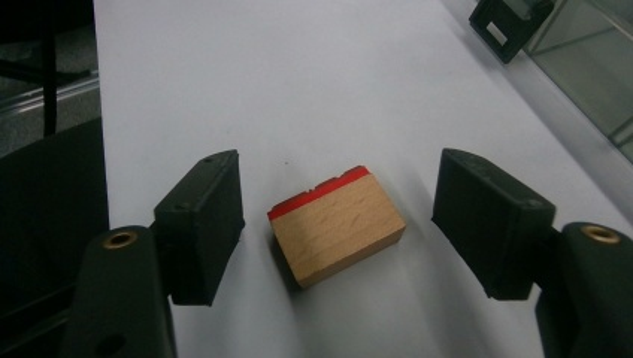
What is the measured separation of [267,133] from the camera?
129 millimetres

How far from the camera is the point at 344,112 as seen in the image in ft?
0.428

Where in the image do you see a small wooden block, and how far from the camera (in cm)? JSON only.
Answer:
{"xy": [336, 224], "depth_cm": 9.4}

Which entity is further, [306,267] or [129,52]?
[129,52]

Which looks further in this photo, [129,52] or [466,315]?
[129,52]

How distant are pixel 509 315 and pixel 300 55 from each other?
126 millimetres

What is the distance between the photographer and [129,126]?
136 mm

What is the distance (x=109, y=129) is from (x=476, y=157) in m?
0.140

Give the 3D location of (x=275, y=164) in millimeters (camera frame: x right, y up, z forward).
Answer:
(-15, 5, 122)

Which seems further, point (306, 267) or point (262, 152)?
point (262, 152)

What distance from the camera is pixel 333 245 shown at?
9.1cm

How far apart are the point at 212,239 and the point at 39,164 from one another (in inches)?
8.53

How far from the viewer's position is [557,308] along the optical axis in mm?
58

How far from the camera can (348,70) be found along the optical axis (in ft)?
0.461

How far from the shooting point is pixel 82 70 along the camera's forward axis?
1020mm

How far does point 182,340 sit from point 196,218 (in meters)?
0.053

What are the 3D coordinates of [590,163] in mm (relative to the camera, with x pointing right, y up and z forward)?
(96, 5, 112)

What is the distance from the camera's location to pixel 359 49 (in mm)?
145
